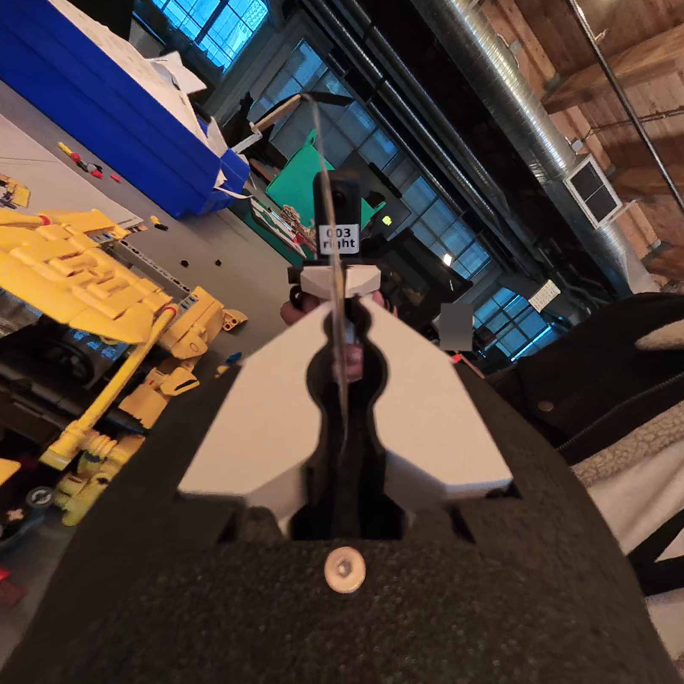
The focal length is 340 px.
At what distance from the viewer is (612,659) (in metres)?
0.04

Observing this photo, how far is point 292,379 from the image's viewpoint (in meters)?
0.09

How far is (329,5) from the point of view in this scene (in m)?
4.77

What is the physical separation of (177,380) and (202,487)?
5.03 inches

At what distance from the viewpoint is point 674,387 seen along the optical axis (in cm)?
26.9

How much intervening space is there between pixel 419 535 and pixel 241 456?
0.04m

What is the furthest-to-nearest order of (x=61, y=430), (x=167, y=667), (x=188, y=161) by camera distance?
(x=188, y=161) > (x=61, y=430) > (x=167, y=667)

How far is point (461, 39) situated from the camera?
287.4cm

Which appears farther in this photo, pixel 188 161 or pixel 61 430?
pixel 188 161

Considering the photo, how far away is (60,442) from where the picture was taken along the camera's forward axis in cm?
11.7

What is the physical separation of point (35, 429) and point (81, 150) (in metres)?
0.43

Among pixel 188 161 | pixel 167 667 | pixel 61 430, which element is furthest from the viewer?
pixel 188 161

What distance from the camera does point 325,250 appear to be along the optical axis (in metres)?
0.35

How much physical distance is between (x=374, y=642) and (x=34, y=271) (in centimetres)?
15.9

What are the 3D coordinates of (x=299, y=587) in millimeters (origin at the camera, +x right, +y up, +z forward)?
(-6, -34, 49)

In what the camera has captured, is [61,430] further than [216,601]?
Yes

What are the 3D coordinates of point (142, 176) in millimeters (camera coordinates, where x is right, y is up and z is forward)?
(-251, 211, 434)

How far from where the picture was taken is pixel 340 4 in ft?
14.95

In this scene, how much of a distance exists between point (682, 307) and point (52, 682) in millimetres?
489

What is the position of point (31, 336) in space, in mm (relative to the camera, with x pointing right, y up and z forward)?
(-125, 3, 142)

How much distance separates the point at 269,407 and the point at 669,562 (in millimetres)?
287

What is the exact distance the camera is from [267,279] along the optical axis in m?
0.56
